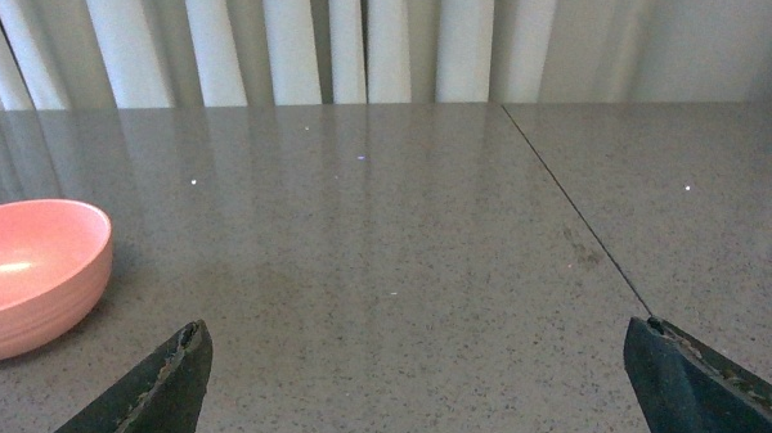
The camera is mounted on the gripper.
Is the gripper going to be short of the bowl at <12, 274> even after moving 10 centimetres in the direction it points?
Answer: Yes
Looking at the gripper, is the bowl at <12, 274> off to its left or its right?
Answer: left
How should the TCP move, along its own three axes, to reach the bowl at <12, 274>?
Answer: Left: 25.6 centimetres, down: 14.6 centimetres, forward: 21.5 centimetres
